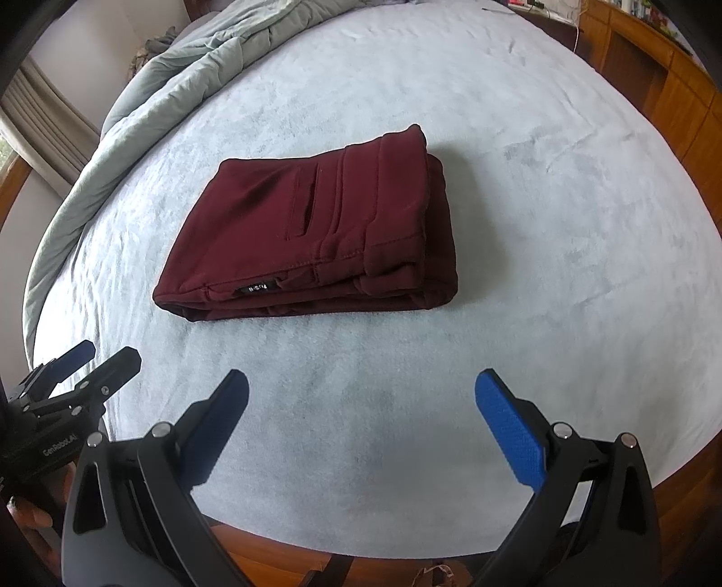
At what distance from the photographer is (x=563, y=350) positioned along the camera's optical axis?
0.187 metres

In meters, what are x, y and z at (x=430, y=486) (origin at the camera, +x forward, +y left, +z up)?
(0.175, -0.052, -0.144)

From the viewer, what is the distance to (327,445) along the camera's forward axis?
202 mm

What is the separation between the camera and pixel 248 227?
0.247 metres

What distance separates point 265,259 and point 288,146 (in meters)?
0.272

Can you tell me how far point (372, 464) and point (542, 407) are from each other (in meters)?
0.143

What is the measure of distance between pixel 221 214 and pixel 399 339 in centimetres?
22.3

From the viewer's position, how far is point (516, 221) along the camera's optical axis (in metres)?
0.236

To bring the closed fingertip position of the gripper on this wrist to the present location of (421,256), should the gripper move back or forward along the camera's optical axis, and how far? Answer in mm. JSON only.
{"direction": "forward", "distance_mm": 41}

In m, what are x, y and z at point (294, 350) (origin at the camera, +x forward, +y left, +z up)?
(0.237, 0.060, -0.044)

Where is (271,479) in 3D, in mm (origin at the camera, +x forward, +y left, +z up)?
(198, 81, -158)

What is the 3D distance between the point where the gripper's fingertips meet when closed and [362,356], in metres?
0.095

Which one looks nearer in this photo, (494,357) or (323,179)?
(494,357)

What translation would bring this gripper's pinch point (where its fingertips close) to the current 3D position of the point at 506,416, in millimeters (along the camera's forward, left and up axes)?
(-46, -50, -5)

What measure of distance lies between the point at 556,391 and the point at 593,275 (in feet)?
0.394

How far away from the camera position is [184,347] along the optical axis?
0.261 metres

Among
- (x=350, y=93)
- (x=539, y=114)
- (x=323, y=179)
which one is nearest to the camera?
(x=323, y=179)

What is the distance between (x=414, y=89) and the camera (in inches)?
14.18

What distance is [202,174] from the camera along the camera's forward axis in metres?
0.399

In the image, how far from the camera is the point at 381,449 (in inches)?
7.63

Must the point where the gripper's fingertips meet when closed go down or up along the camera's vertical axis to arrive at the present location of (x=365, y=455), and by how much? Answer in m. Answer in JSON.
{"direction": "down", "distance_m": 0.086}

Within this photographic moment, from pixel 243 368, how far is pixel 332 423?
0.100 meters

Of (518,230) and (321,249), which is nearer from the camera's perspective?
(321,249)

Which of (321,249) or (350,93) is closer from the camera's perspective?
(321,249)

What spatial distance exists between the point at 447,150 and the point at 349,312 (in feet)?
0.740

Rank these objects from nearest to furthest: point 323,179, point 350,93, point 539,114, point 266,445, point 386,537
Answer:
1. point 386,537
2. point 266,445
3. point 323,179
4. point 539,114
5. point 350,93

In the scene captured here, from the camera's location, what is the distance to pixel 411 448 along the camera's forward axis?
0.189 metres
